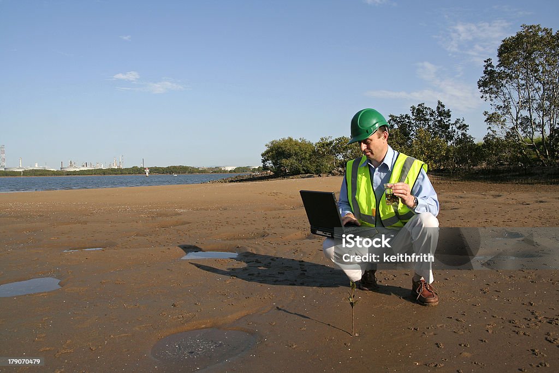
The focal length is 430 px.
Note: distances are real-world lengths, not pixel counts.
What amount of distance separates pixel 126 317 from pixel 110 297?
0.72 meters

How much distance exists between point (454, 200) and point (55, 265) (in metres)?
13.6

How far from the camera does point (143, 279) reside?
18.4ft

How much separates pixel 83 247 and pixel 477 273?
6.66 m

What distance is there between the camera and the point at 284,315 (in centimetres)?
426

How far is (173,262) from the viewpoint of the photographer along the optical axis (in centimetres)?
661

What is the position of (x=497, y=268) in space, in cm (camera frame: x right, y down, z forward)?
(286, 109, 571)

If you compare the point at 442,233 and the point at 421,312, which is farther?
the point at 442,233

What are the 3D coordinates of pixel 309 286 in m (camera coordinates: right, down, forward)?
(0.36, 1.20, 5.19)

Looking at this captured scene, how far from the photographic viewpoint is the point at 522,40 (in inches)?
1123

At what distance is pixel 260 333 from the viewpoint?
384 centimetres

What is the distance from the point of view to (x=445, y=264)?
6152 mm

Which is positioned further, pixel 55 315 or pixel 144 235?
pixel 144 235

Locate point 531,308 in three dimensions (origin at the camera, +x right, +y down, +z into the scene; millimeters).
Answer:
(2443, 1186, 4211)

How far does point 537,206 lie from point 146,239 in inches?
420

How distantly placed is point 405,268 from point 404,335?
176 cm

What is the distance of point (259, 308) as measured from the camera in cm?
451

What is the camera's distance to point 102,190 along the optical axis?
26.7 m

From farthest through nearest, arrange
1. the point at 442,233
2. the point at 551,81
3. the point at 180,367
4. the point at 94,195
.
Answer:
the point at 551,81 → the point at 94,195 → the point at 442,233 → the point at 180,367

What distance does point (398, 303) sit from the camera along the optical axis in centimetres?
450

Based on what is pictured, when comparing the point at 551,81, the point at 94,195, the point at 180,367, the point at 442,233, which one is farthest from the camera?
the point at 551,81

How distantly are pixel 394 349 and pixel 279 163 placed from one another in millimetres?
59973

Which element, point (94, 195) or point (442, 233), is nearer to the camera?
point (442, 233)
